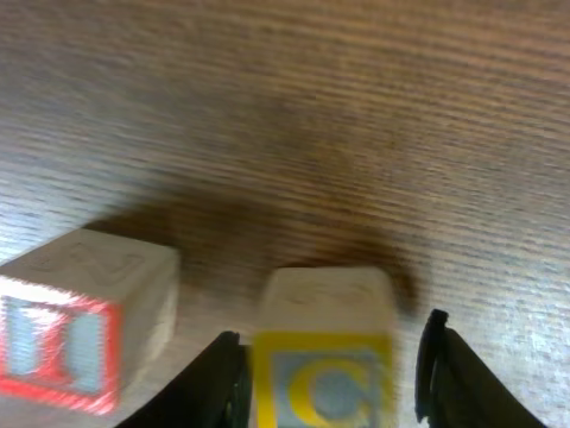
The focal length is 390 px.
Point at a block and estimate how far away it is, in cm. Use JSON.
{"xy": [76, 302], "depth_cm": 7.9}
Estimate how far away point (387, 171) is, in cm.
9.6
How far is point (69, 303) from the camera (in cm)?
7.9
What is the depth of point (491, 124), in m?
0.09
